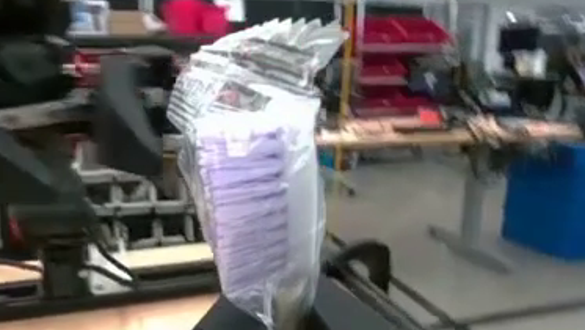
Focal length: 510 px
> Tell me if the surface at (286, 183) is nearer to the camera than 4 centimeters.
no
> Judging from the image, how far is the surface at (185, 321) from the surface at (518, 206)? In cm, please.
305.8
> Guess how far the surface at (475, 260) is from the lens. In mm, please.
2948
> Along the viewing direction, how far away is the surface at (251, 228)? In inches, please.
3.2
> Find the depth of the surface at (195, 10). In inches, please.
86.6
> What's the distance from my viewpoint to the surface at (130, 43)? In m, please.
2.070
